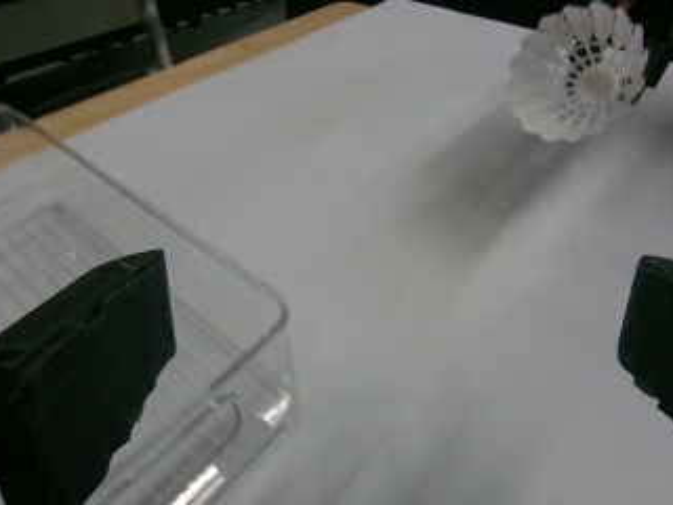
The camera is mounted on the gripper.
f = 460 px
Locate the shuttlecock with one point. (583, 72)
Quick one: depth of the surface at (491, 293)? Answer in cm. Round it. 27 cm.
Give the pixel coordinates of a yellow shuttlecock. No yellow shuttlecock visible.
Can you tell how much farther the camera is from the surface at (638, 392) than from the surface at (257, 358)? Answer in cm. Round it. 7 cm.
